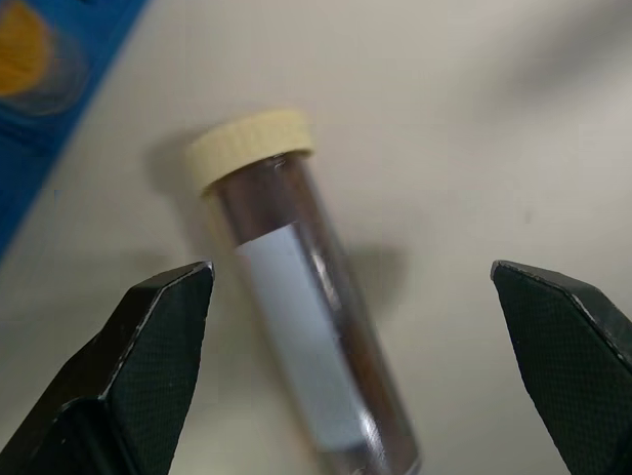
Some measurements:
- Can you tell how far the dark tube at column 301, row 312 is from the camera, in centimeters? A rough figure will do. Answer in JSON.
- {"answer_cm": 11}
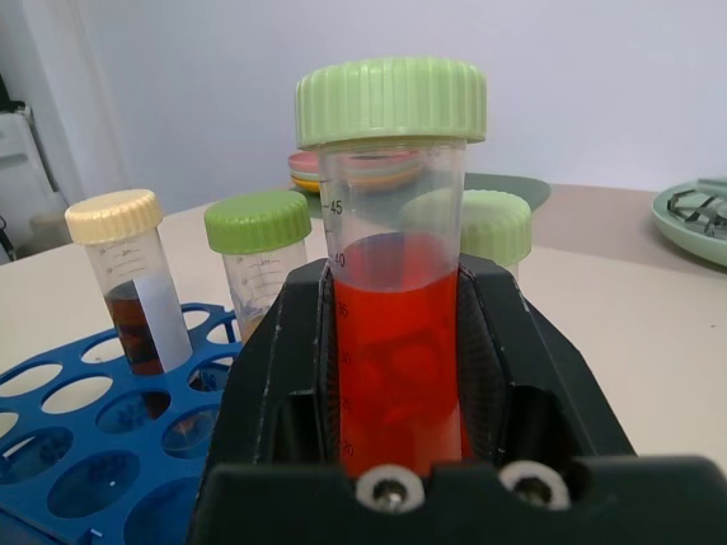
- Can you tell how far the red tube at column 397, row 351 is from the camera, in centimeters? A rough figure will do. Answer in JSON.
- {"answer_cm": 9}
